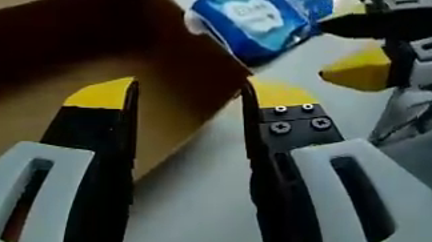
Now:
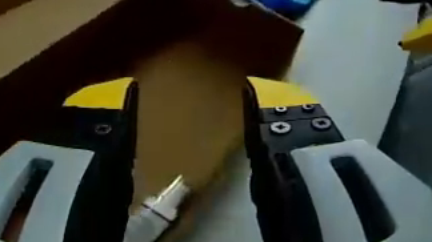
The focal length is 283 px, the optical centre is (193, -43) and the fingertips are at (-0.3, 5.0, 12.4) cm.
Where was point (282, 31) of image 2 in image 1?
[229, 70]
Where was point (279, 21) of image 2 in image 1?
[228, 59]
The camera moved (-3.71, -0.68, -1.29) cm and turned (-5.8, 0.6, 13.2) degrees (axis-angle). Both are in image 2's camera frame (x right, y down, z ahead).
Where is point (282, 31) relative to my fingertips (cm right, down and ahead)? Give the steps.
Same point in image 1: (229, 70)
Lens distortion: small
Corrected for the turn = (229, 70) rotated by (5.8, -0.6, -13.2) degrees = (246, 28)
Disparity in x = 246 - 282 = -36 px
Pixels from centre = 246 - 193 = 53 px
Depth = (focal length * move right - pixels from centre * move ahead) / disparity = (283 * (-3.71) - 53 * (-1.29)) / (-36) = (-1049.93 - (-68.37)) / (-36) = -981.56 / (-36) = 27.3 cm
Right of the camera: about 9.1 cm
Down from the camera: about 7.6 cm
From the fingertips = (right, down, depth) - fingertips = (9.1, 7.6, 27.3) - (-0.3, 5.0, 12.4) = (9.4, 2.6, 14.9) cm
Is that point where the fingertips would close? no
